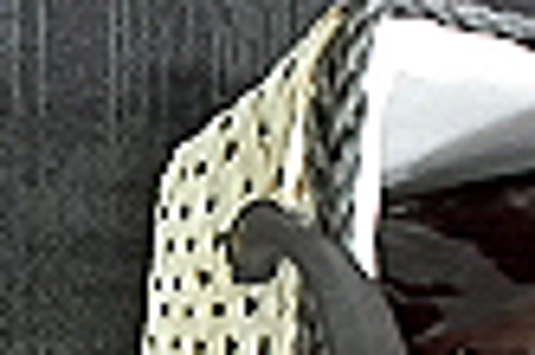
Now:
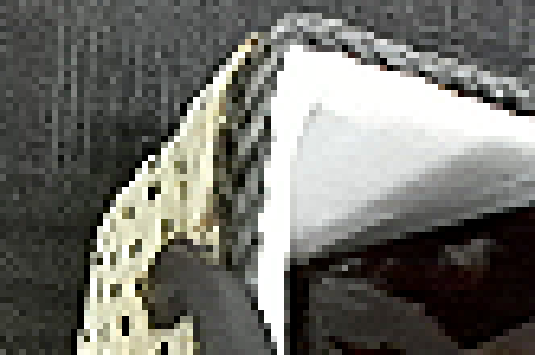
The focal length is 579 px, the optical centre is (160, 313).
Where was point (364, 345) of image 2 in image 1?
[416, 281]
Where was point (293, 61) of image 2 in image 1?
[379, 31]
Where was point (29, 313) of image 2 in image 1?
[100, 265]
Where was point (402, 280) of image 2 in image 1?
[460, 223]
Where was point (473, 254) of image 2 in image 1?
out of view
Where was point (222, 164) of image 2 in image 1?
[314, 135]
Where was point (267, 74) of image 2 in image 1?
[361, 49]
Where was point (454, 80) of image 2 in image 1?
[529, 36]
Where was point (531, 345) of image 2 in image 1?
out of view
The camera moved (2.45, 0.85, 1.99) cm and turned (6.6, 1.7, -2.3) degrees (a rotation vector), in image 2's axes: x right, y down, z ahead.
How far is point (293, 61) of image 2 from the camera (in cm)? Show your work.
Same point in image 1: (379, 31)
Lens distortion: small
Without the rotation = (379, 31) rotated by (-6.6, -1.7, 2.3) degrees = (359, 120)
Parallax in x = 359 - 293 = 66 px
Pixels from centre = 359 - 160 = 199 px
Depth = (focal length * move right - pixels from centre * move ahead) / parallax = (579 * 2.45 - 199 * 1.99) / 66 = (1418.55 - 396.01) / 66 = 1022.54 / 66 = 15.5 cm
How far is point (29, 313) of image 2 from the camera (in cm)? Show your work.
Same point in image 1: (100, 265)
Lens distortion: small
Without the rotation = (100, 265) rotated by (-6.6, -1.7, 2.3) degrees = (83, 329)
Parallax in x = 83 - 29 = 54 px
Pixels from centre = 83 - 160 = -77 px
Depth = (focal length * move right - pixels from centre * move ahead) / parallax = (579 * 2.45 - (-77) * 1.99) / 54 = (1418.55 - (-153.23)) / 54 = 1571.78 / 54 = 29.1 cm
